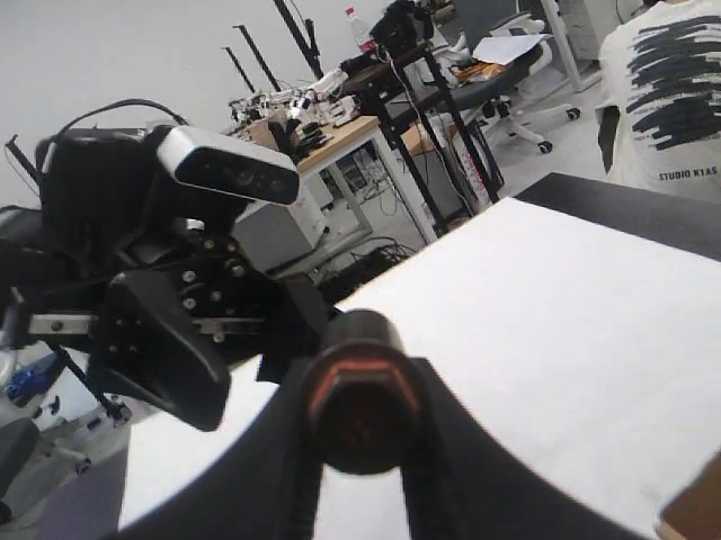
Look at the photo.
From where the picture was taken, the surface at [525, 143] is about 3.0 m away.
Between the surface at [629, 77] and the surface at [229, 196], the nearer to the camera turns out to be the surface at [229, 196].
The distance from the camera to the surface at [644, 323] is 0.4 m.
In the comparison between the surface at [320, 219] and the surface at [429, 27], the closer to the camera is the surface at [429, 27].
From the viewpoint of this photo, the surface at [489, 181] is 2.3 m away.
